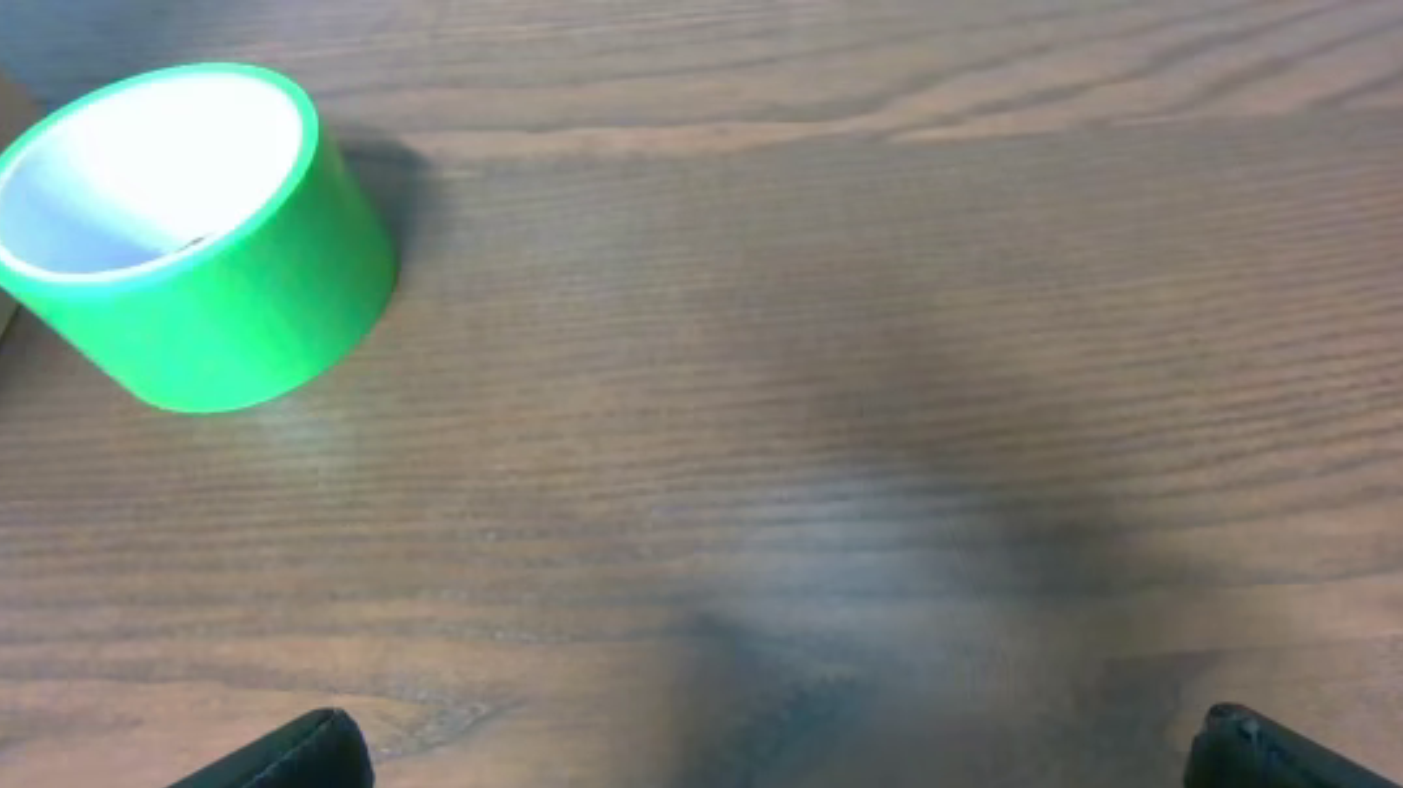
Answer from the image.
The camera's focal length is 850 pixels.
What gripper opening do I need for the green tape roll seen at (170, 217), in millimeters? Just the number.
81
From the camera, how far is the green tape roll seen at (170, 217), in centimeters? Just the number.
26.5
